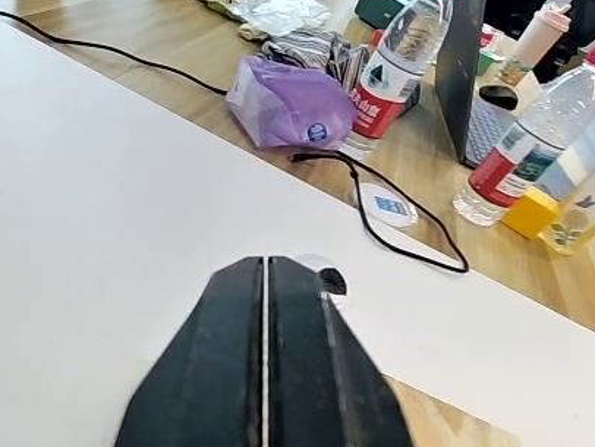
Input: What's the distance to the spot at (x=35, y=169) from the camera position?
(1) 4.1 in (2) 12.6 in (3) 8.7 in (4) 6.0 in
Output: (2)
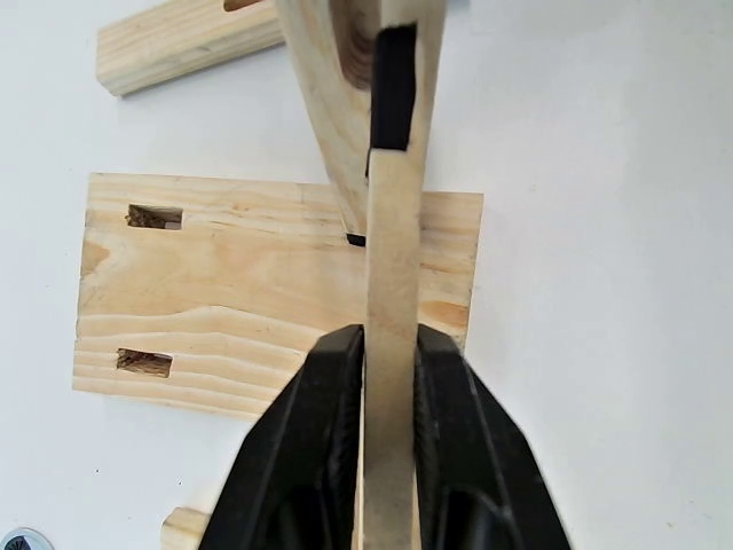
Input: What's the distance to the spot at (x=402, y=151) from the camera position?
(1) 0.9 in (2) 5.2 in (3) 1.6 in (4) 2.9 in
Output: (4)
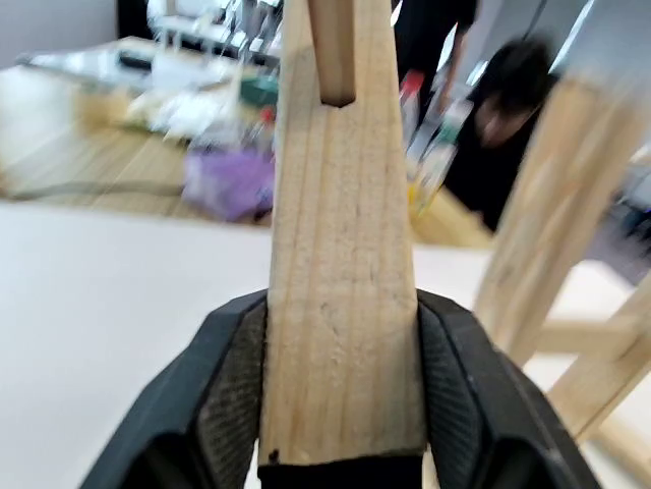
Input: What's the distance to the spot at (x=275, y=432) from the camera position?
(1) 1.4 in (2) 2.9 in (3) 0.6 in
Output: (2)
